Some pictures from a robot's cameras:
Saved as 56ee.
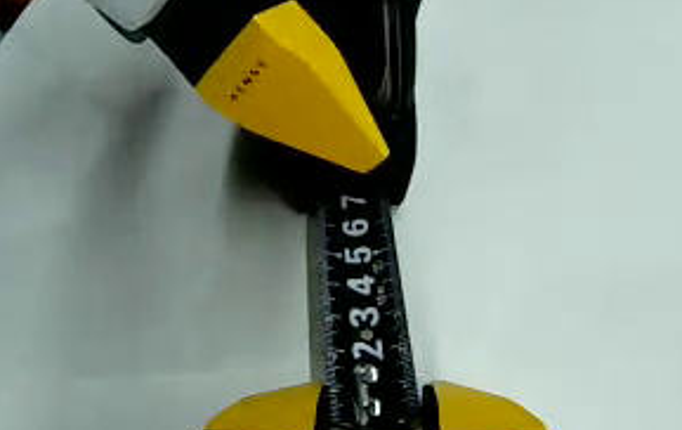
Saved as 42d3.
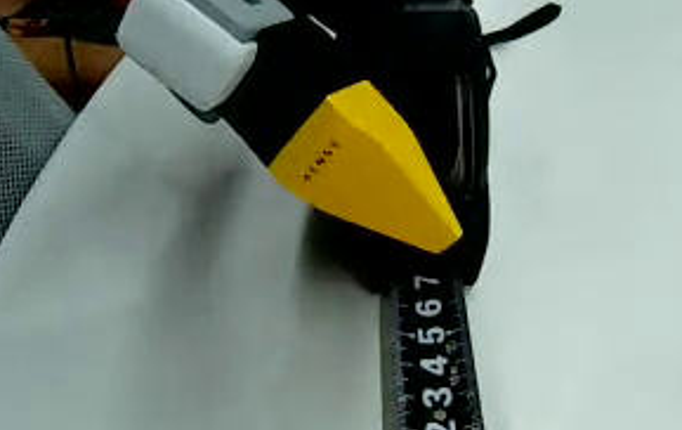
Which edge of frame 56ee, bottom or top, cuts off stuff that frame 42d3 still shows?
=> top
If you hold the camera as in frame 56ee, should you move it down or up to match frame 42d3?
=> up
